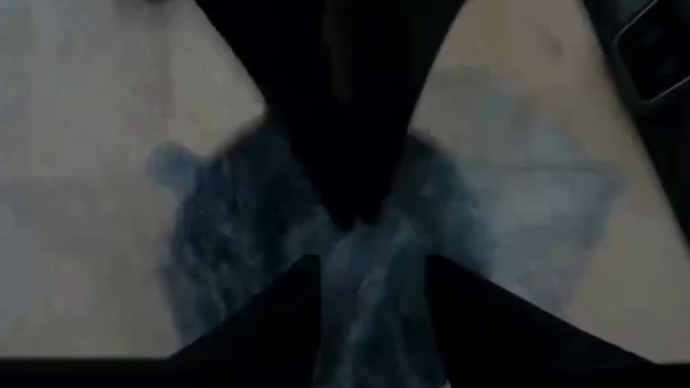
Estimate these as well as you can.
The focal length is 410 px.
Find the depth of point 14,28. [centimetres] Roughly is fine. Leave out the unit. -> 25
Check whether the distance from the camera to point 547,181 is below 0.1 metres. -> No.
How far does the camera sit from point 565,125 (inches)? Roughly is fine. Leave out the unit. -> 9
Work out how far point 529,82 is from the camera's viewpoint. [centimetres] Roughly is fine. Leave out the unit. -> 23
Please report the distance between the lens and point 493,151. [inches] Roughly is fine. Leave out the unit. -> 9
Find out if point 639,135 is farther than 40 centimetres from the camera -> No.
